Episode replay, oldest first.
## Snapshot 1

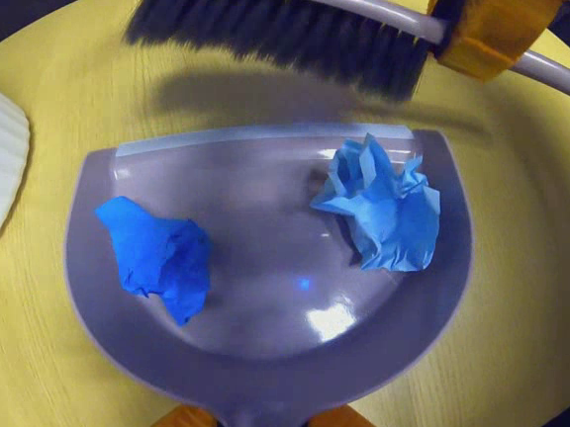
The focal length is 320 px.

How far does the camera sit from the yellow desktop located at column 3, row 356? Maybe 5.9 inches.
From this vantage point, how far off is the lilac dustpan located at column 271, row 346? It's about 5.8 inches away.
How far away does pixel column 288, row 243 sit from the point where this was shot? It's about 6.6 inches away.
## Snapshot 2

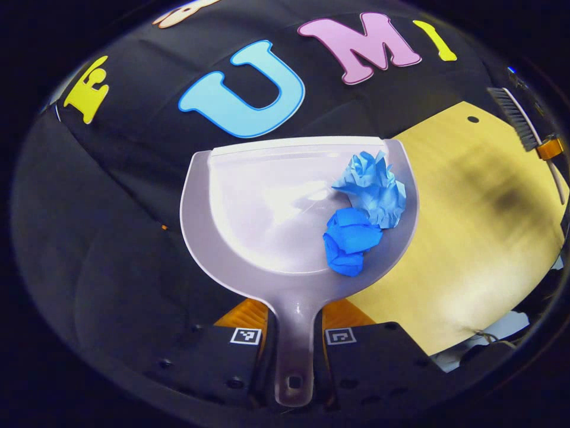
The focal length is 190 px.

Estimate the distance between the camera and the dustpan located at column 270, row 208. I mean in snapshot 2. Somewhere near 7.2 inches.
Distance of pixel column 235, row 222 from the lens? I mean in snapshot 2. It's 7.2 inches away.
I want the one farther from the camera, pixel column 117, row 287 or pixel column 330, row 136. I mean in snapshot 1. Pixel column 330, row 136 is the more distant one.
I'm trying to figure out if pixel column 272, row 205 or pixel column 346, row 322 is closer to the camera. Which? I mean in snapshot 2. That would be pixel column 346, row 322.
